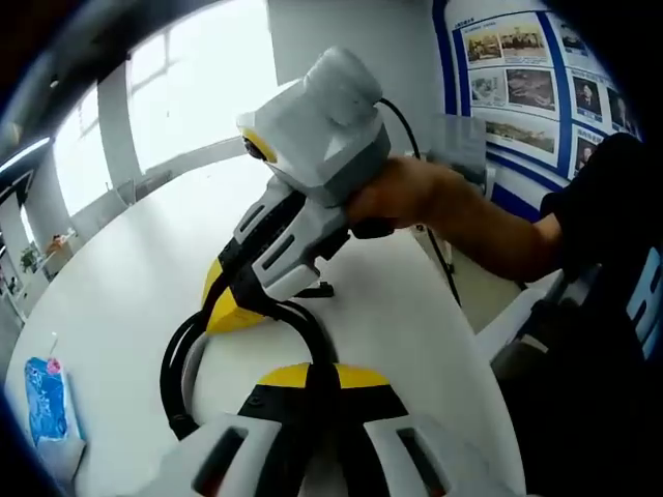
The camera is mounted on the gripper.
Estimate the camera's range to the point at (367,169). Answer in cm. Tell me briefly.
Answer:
The camera sees the point at (367,169) at a depth of 11.2 cm.
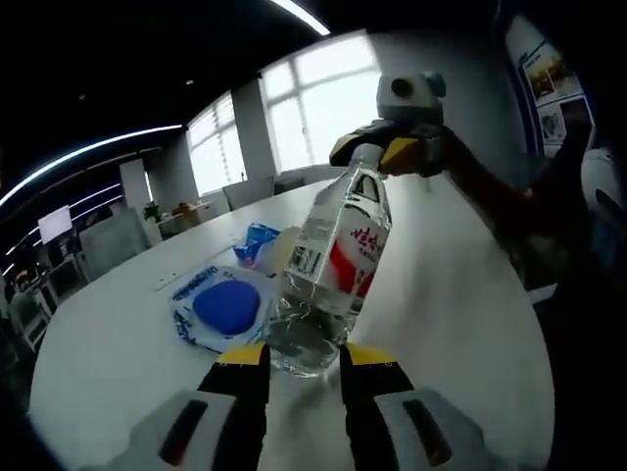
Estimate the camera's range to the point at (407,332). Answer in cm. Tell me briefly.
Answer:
The camera sees the point at (407,332) at a depth of 16.1 cm.
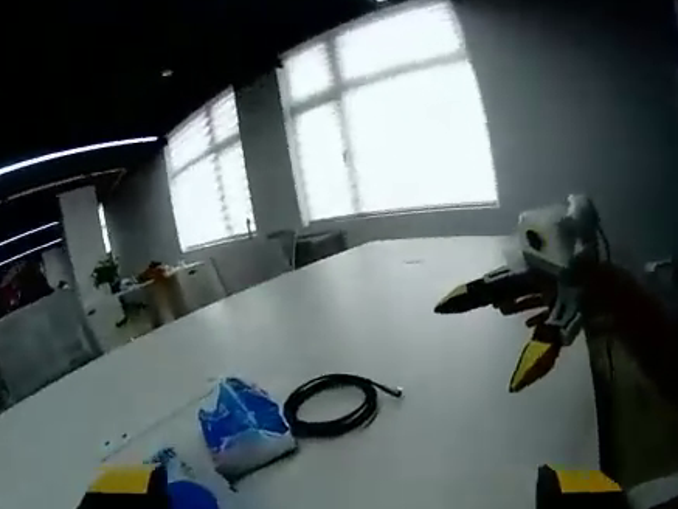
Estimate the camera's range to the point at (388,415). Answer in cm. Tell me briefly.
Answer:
The camera sees the point at (388,415) at a depth of 36.7 cm.
